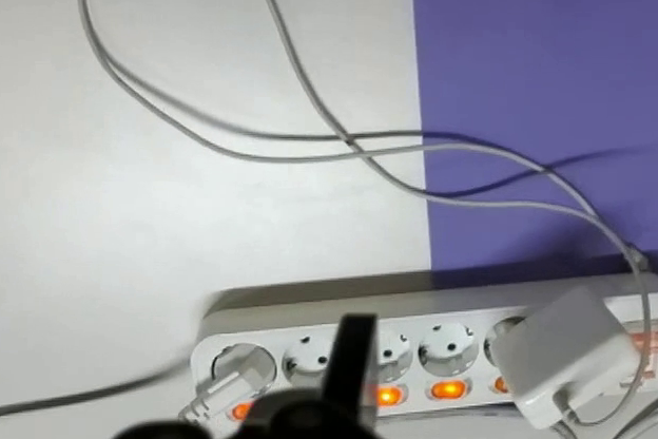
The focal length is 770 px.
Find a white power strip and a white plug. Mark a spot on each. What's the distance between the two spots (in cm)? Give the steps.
White power strip: pixel (442, 324), depth ≈ 49.1 cm
White plug: pixel (568, 356), depth ≈ 42.4 cm
Gap across the image ≈ 7.0 cm
Depth gap = 49.1 - 42.4 = 6.7 cm
Distance = sqrt(gap across the image^2 + depth gap^2) = sqrt(7.0^2 + 6.7^2) = 9.7 cm
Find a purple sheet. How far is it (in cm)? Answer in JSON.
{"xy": [620, 23], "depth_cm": 47.1}
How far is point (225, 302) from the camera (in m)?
0.49
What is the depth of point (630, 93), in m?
0.49
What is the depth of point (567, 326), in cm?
44.5
